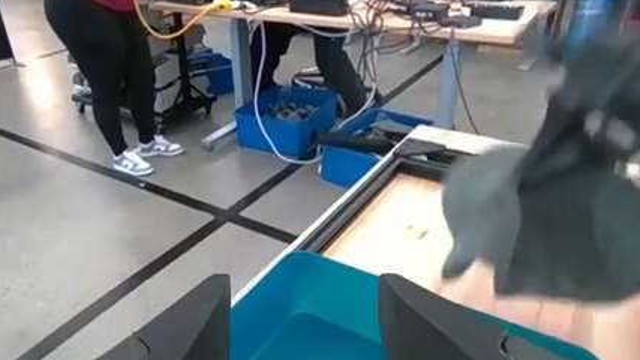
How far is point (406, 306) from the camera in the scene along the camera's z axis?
3.47 inches

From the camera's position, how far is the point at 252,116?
8.944 feet

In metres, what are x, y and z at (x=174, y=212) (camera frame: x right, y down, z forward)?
(-0.685, 0.151, 2.219)

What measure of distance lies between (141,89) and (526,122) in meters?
2.213

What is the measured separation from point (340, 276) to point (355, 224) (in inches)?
7.03

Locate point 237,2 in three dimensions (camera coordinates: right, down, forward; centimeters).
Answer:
(-39.8, -84.5, 234.3)

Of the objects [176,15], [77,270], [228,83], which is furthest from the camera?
[228,83]

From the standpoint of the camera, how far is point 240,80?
2878 millimetres

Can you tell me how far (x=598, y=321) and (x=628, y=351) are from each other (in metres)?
0.038

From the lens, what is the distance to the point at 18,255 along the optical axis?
1.907 meters

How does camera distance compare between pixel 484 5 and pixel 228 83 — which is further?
pixel 228 83

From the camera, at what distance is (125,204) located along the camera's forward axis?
226.8 cm

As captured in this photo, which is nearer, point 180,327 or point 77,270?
point 180,327

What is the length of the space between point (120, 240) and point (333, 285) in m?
1.815

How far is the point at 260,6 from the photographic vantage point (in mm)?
2276

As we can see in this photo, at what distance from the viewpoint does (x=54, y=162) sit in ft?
8.751

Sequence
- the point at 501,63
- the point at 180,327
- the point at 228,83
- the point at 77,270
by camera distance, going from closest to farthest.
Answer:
the point at 180,327, the point at 77,270, the point at 228,83, the point at 501,63

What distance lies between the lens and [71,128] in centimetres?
307.7

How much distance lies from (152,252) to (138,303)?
1.007 feet

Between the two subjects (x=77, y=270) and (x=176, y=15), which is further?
(x=176, y=15)

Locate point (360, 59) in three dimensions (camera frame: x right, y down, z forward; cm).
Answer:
(23.1, -71.6, 300.3)

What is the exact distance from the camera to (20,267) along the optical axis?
6.030 feet

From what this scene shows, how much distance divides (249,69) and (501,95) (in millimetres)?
1717
